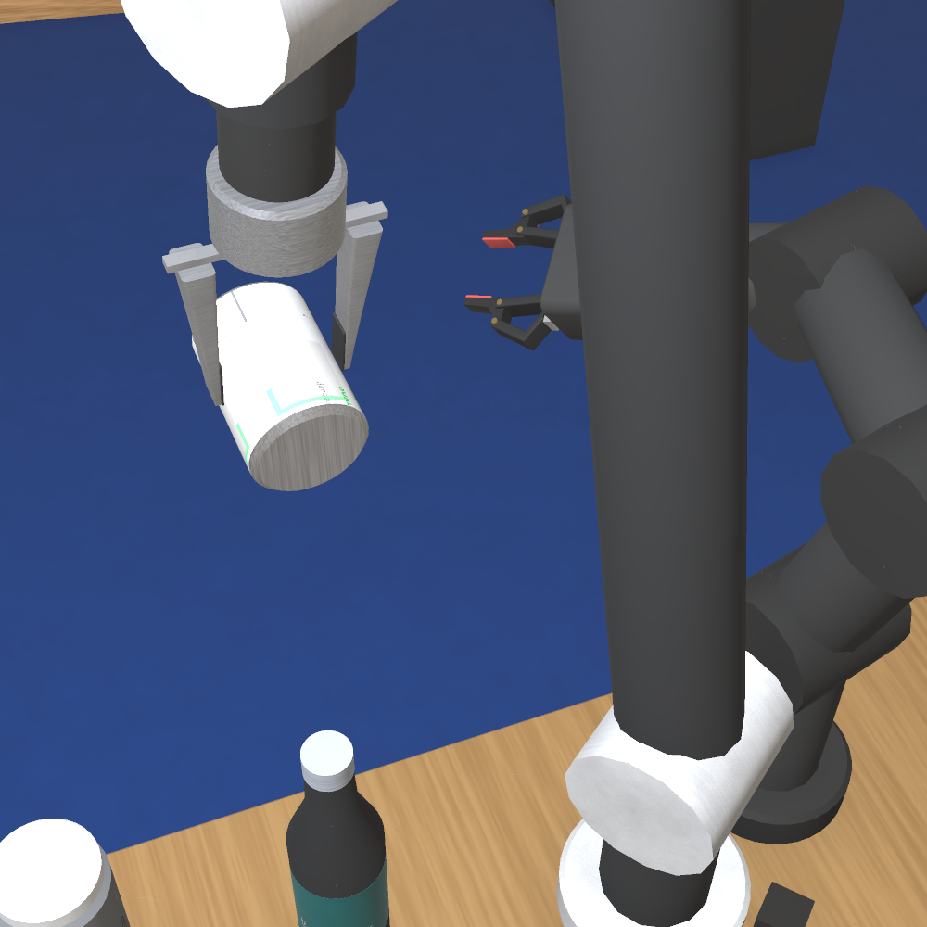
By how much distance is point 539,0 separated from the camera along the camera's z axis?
3237 mm

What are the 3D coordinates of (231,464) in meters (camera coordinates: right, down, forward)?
(-0.350, 0.002, 2.334)

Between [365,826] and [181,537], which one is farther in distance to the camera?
[181,537]

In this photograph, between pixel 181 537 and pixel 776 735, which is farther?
pixel 181 537

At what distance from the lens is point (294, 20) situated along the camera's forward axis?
63.8 cm

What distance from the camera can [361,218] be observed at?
0.838m

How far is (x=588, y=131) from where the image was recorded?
618 mm

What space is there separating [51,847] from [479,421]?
153.0 centimetres

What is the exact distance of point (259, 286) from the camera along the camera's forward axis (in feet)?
3.028

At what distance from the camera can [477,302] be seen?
1148 mm

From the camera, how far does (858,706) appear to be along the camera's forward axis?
3.856 ft

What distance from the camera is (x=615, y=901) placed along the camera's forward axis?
101.9cm

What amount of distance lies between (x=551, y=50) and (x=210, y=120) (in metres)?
0.700

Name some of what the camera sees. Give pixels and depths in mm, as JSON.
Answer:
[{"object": "can", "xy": [284, 389], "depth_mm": 878}]

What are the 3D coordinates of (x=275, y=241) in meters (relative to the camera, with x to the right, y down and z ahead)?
(-0.095, -0.112, 0.780)

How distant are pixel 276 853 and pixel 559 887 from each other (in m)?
0.201

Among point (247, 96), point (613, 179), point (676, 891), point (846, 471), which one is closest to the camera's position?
point (613, 179)

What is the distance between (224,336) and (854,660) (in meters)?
0.435
